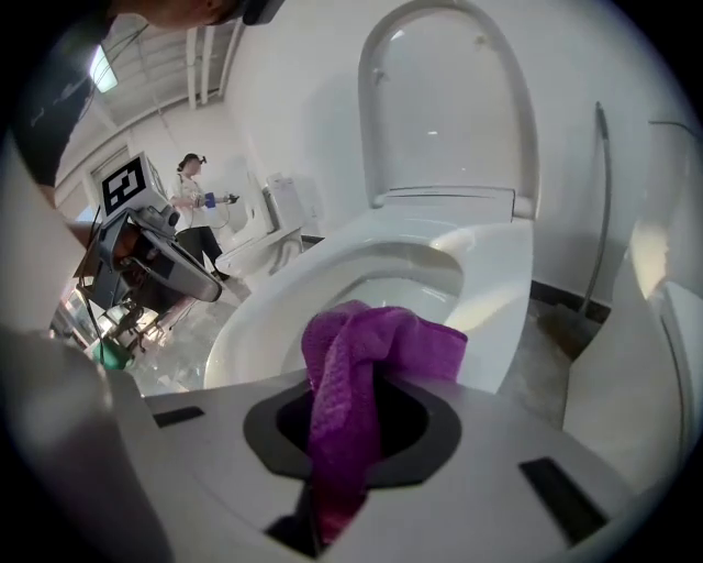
Q1. How far into the scene is the point at [439, 239], counting from the camera (centimetres)? Answer in JSON.
A1. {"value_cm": 26.1}

Q2. How far is the point at [294, 174] located from the point at [439, 239] (centimetres)? Answer in JSON.
A2. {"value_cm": 159.4}

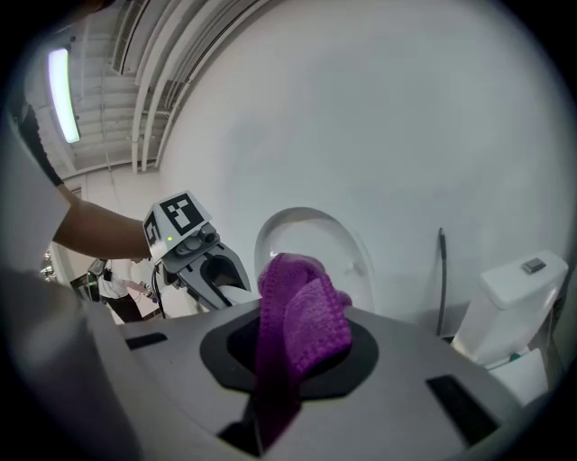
Q3. How far into the scene is the point at [192, 225], counting from the camera (centimetres)? Answer in JSON.
A3. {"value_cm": 17.4}

Q4. How far is the point at [346, 258] located from the point at [311, 222] (centimetres)? Answer in JSON.
A4. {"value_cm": 13.0}

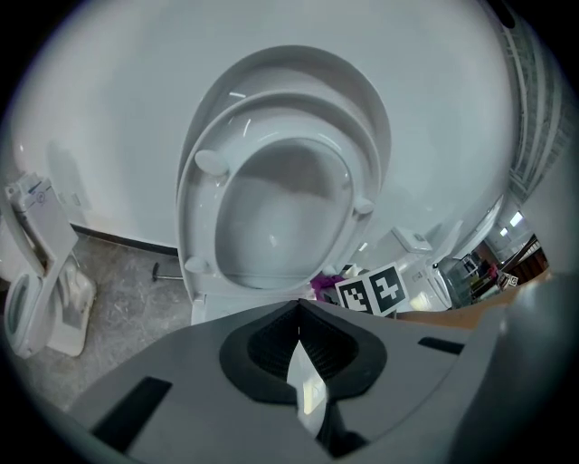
Q5. How far into the scene is the point at [285, 253], counting from the camera (centimetres)? Answer in JSON.
A5. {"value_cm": 36.8}

Q6. How far is the point at [285, 253] located from the point at [384, 261] (centimetres)? Answer in JSON.
A6. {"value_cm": 47.4}

